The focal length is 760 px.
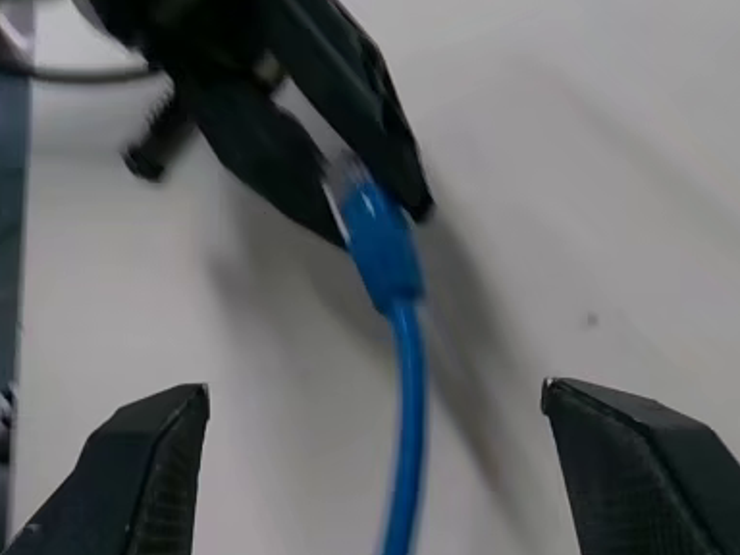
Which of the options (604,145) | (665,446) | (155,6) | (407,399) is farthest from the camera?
(604,145)

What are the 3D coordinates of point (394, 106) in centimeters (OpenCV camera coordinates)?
(0.5, -3.5, 16.2)

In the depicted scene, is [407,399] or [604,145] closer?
[407,399]

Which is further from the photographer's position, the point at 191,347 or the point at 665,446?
the point at 191,347

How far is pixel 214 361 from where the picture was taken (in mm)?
224

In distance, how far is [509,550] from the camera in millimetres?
158

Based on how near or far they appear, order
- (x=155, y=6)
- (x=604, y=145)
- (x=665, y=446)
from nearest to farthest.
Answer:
(x=665, y=446) < (x=155, y=6) < (x=604, y=145)

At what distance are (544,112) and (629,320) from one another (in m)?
0.090

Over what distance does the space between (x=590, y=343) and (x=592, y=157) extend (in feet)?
0.235

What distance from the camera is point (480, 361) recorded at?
0.671 feet

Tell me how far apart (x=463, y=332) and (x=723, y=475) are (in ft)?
0.461

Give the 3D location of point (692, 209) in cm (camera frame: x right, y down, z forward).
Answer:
(9.0, -1.9, 22.4)

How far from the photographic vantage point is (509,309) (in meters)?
0.214

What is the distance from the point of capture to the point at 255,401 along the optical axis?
0.690 ft

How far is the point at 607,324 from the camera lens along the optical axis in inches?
8.05

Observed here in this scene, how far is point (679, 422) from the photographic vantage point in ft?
0.262

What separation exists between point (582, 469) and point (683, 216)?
0.151 meters

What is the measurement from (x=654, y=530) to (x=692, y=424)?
13 mm

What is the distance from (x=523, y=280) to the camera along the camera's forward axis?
0.723 feet

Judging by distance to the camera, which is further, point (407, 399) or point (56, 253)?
point (56, 253)

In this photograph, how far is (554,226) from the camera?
231 millimetres

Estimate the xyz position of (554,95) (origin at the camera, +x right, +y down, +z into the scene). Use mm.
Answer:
(62, -61, 269)

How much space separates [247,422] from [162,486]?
5.36 inches
